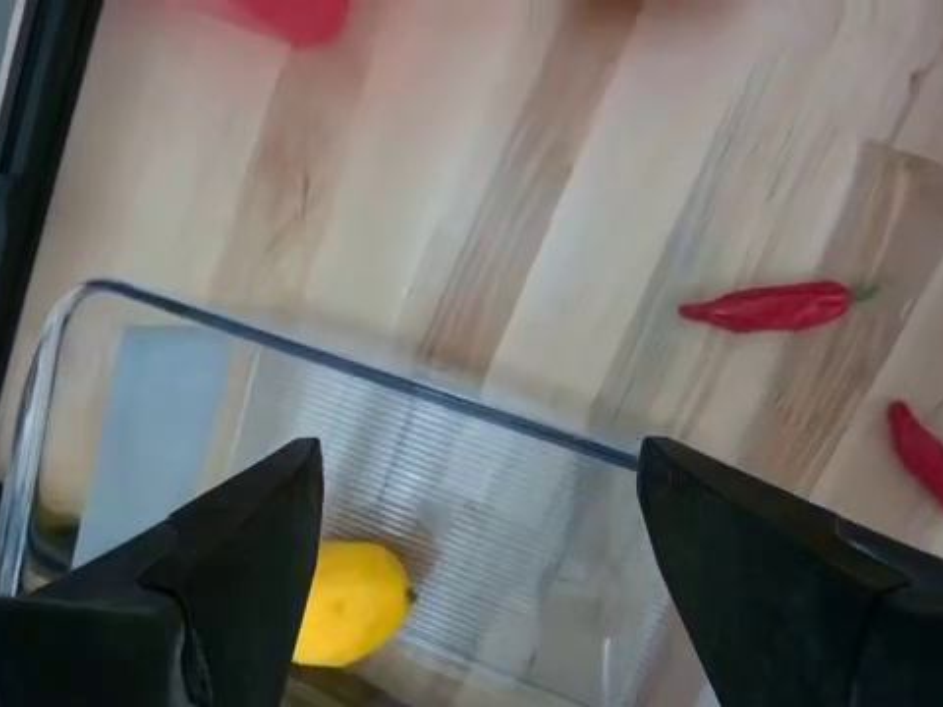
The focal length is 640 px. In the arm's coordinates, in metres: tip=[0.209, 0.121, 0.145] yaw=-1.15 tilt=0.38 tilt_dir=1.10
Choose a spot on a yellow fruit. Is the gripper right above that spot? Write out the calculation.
Yellow fruit: pixel (348, 601)
Where the gripper would land: (540, 386)
Gap right in the picture ≈ -0.069 m
Gap up in the picture ≈ -0.081 m
Picture right, in the arm's axes = (cos(yaw), sin(yaw)) = (cos(-1.15), sin(-1.15)) = (0.408, -0.913)
Picture up, in the arm's axes = (-sin(yaw), cos(yaw)) = (0.913, 0.408)
Move = gap right × picture right + gap up × picture up = -0.069 × (0.408, -0.913) + (-0.081) × (0.913, 0.408) = (-0.102, 0.030) m
Target = tip + move = (0.209, 0.121) + (-0.102, 0.030) = (0.107, 0.151) m
Length of the move = √((-0.102)² + 0.030²) = 0.106 m
Lined up (within 0.02 m)? 0.106 ≥ 0.02, so no
